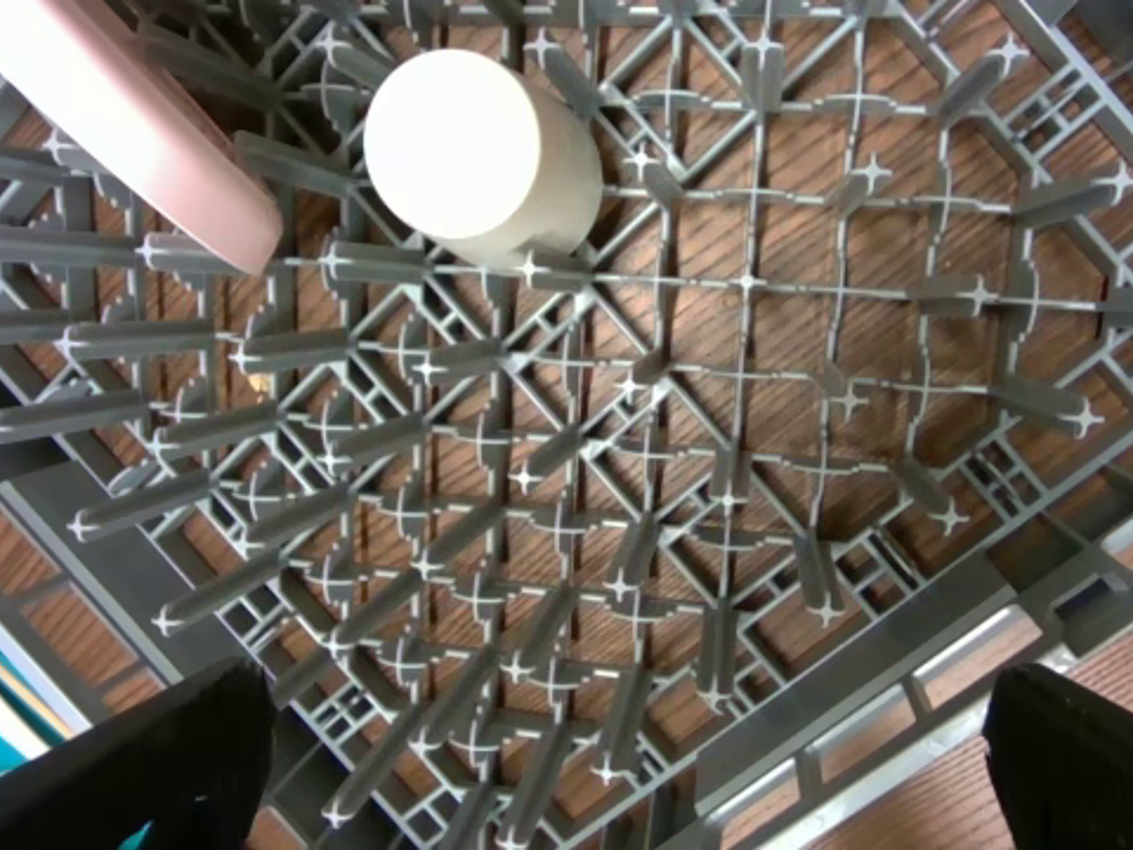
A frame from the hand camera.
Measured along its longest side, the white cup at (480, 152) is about 9.3 centimetres.
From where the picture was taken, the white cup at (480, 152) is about 23.8 centimetres away.
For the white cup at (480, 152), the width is 5.6 centimetres.
